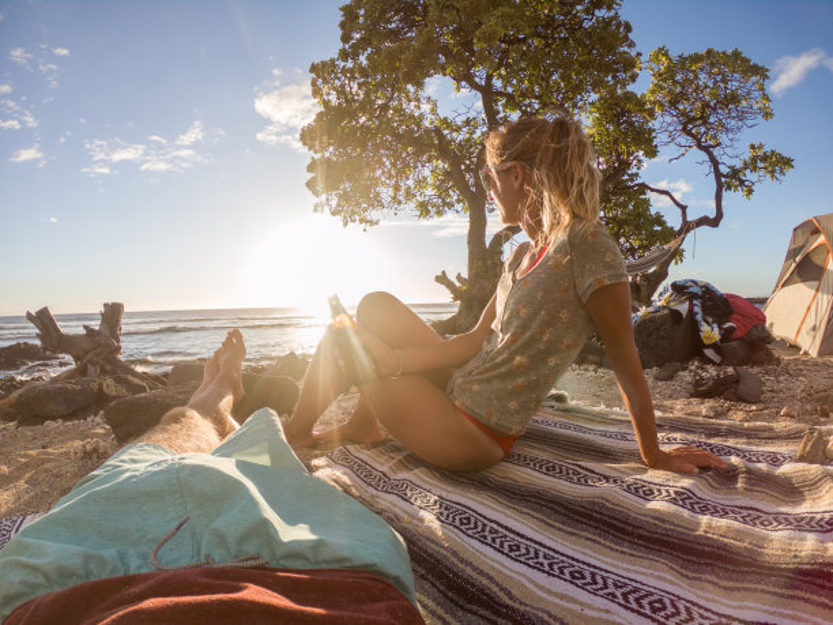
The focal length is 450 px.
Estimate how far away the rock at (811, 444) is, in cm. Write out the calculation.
Opposite edges: (813, 428), (813, 464)
Actual size ≈ 16.1 cm
Size in the image = 464 - 428 = 36 px
Depth = focal length × actual size / size in the image = 450 × 16.1 / 36 = 201.3 cm
